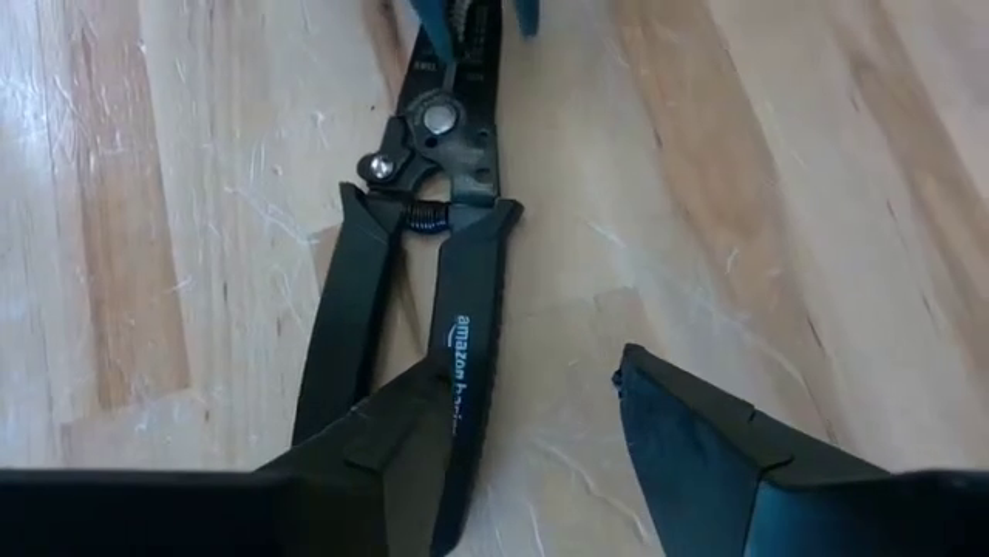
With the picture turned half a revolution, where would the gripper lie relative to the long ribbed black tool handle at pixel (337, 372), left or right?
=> left
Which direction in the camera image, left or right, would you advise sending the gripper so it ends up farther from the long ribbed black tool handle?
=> right
